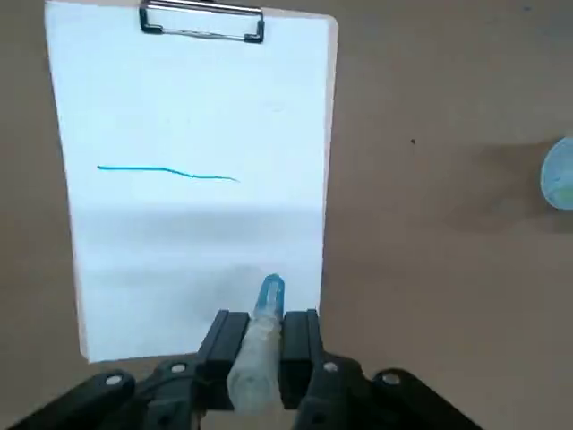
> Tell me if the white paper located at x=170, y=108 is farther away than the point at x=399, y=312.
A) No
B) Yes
A) No
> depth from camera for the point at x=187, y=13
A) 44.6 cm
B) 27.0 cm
B) 27.0 cm
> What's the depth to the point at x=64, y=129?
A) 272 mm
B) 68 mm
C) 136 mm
A) 272 mm
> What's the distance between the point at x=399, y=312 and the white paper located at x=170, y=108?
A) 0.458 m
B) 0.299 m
B) 0.299 m
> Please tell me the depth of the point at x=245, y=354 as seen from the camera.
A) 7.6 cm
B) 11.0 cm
B) 11.0 cm
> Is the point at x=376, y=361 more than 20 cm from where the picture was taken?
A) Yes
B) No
A) Yes
